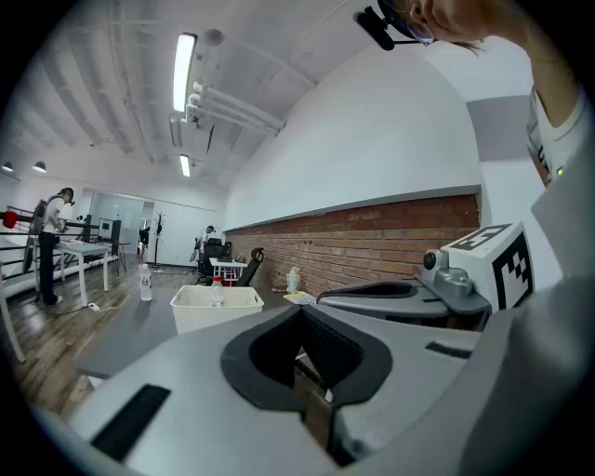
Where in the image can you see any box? (x=217, y=310)
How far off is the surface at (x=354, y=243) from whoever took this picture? 86.4 centimetres
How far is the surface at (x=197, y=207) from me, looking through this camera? 427.6 centimetres
